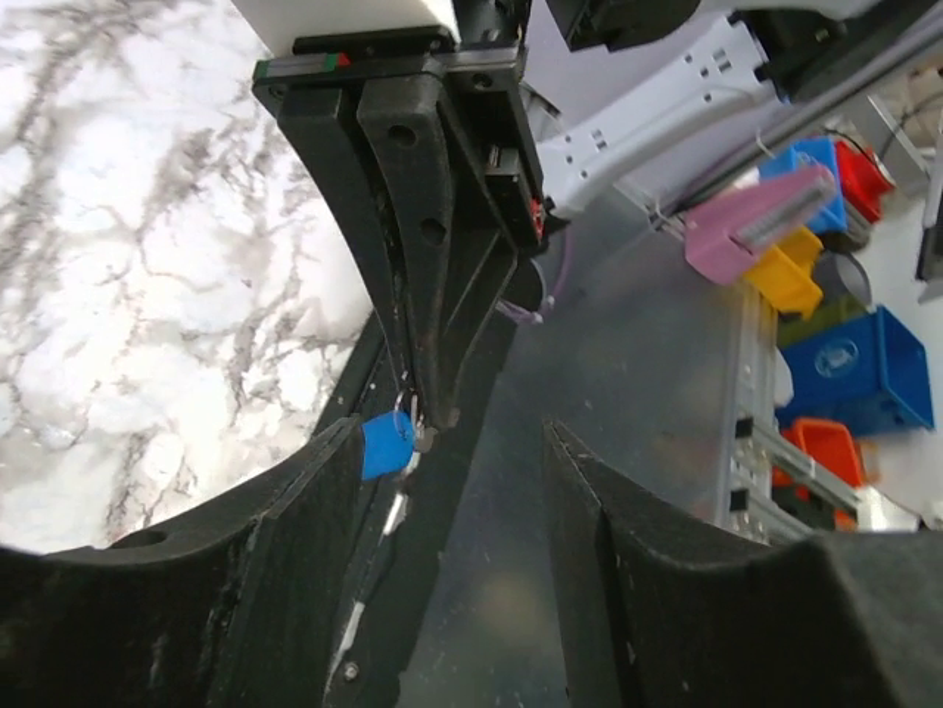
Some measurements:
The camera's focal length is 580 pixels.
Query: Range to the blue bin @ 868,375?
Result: 79.9 inches
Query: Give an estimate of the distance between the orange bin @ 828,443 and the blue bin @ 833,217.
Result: 44.3 inches
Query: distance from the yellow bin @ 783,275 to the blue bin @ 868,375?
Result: 56.8 inches
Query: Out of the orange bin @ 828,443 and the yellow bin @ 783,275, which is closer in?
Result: The yellow bin
